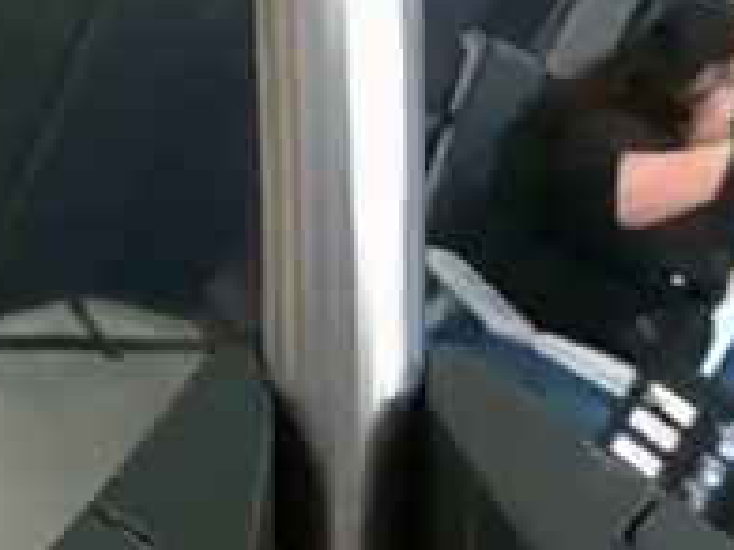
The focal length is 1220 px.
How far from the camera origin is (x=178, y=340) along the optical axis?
134.29 inches

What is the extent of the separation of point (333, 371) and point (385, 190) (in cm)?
1.4

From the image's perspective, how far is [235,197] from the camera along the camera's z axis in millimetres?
3308

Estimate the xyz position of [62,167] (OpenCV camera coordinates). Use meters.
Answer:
(-0.711, -0.249, 2.778)

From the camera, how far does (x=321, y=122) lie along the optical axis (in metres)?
0.090

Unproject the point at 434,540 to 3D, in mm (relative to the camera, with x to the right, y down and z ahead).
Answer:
(5, 20, 94)

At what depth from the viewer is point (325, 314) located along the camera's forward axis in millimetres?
93

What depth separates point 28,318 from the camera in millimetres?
2994

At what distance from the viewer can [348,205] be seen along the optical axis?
91 mm

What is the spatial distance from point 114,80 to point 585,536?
2.778 m

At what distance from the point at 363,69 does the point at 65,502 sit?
8.144 ft

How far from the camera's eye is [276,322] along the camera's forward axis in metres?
0.095

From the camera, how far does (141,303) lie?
3.257 meters

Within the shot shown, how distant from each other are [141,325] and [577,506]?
132.13 inches

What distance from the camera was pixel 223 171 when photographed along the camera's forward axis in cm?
320.5

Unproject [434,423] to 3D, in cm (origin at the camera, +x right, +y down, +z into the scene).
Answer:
(0.5, 1.1, 9.3)
